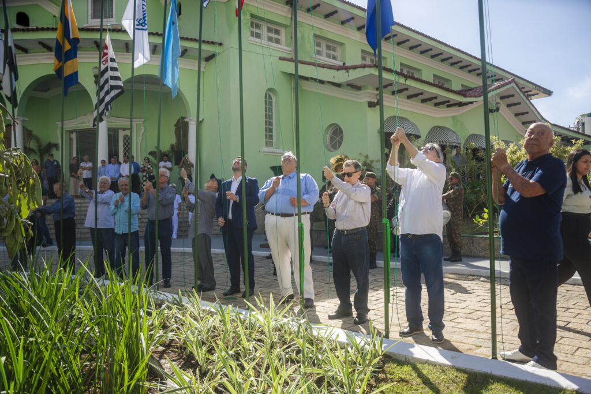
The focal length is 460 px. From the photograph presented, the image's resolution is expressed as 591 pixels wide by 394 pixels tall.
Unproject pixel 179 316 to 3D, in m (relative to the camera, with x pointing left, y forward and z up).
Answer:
(1.07, 4.27, -1.10)

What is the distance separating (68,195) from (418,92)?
44.3 feet

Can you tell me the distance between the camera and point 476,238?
1094 centimetres

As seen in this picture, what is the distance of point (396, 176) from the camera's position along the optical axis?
186 inches

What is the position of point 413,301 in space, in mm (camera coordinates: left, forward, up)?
(-1216, 4785, -1082)

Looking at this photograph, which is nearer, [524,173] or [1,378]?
[1,378]

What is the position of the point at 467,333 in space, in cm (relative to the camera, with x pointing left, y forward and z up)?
(-181, 489, -144)

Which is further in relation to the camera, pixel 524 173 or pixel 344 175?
pixel 344 175

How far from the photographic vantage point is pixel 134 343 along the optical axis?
2.95 metres

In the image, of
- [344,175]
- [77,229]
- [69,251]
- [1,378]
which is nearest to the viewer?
[1,378]

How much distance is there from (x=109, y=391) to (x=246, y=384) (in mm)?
761

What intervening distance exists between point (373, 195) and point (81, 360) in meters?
7.21

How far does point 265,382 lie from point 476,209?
1306 cm

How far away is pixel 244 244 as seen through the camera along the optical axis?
194 inches

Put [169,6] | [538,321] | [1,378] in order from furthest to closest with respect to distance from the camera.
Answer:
1. [169,6]
2. [538,321]
3. [1,378]

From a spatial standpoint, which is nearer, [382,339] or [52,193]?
[382,339]

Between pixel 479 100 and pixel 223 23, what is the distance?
10.9 meters

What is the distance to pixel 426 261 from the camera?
4637mm

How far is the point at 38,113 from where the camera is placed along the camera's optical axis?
20516mm

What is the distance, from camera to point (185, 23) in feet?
63.6

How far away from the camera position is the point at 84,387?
8.62 ft

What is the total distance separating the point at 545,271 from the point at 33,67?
1819cm

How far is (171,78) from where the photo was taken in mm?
7020
